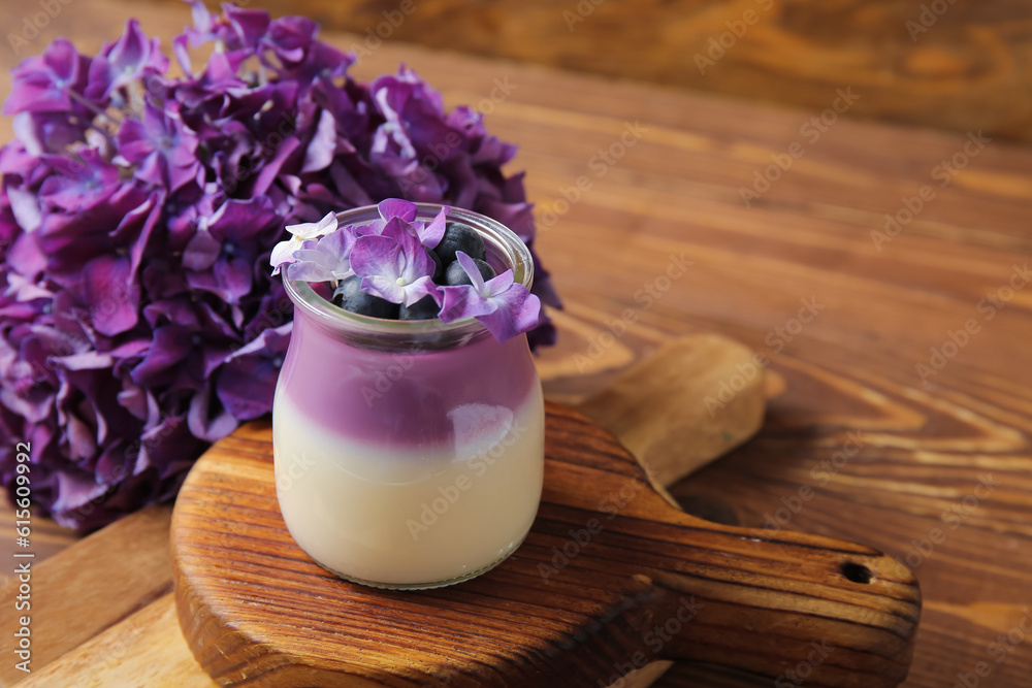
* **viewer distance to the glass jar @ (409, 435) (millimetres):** 398
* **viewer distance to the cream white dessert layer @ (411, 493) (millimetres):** 403
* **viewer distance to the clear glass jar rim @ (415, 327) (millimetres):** 386
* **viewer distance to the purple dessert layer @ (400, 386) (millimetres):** 395
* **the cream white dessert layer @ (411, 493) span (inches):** 3
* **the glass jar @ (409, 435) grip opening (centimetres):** 7
